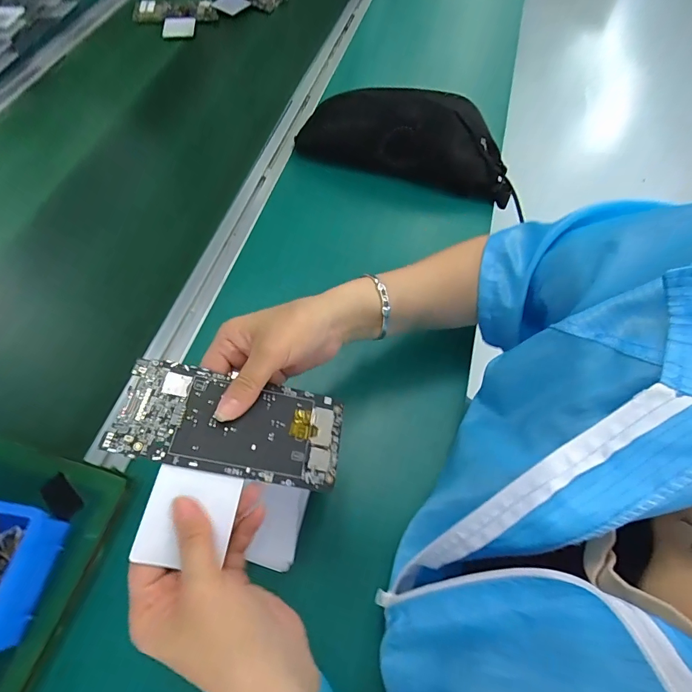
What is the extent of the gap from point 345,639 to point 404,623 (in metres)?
0.155

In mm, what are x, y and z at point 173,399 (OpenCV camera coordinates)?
(-123, 38, 286)

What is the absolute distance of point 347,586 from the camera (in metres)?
0.414

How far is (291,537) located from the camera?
355 millimetres

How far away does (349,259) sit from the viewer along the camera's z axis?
69.8cm

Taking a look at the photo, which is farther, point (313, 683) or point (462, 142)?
point (462, 142)

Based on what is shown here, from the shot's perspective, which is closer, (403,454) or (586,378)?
(586,378)

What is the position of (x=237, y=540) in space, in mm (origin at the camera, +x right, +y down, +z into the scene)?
(-74, 133, 274)

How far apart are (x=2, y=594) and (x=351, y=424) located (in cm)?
32.3

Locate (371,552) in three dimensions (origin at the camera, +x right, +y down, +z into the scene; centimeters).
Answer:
(2.7, 22.3, 43.5)

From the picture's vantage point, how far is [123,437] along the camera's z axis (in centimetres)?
26.4

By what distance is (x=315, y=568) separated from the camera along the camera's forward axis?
413mm

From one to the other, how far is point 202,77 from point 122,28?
15.2 cm

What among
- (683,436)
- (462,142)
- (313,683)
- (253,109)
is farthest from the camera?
(253,109)

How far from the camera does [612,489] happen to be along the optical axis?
0.630ft

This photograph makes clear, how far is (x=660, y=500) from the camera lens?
179 millimetres

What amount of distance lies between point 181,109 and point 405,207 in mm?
602

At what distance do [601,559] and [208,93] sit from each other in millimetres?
1009

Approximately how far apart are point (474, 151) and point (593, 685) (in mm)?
539

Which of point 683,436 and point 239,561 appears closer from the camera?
point 683,436

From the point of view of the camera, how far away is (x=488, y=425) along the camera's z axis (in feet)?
1.119

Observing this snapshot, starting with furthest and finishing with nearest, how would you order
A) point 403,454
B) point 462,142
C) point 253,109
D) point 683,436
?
point 253,109, point 462,142, point 403,454, point 683,436

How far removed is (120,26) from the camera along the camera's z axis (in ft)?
2.494
